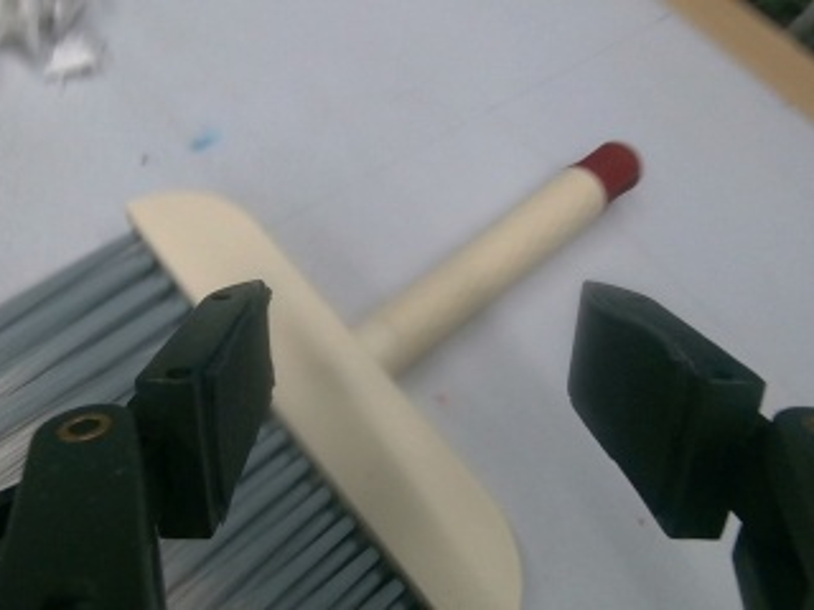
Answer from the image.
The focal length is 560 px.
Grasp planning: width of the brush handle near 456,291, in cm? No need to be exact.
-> 2 centimetres.
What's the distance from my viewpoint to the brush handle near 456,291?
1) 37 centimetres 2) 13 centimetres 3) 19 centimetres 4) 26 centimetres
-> 3)
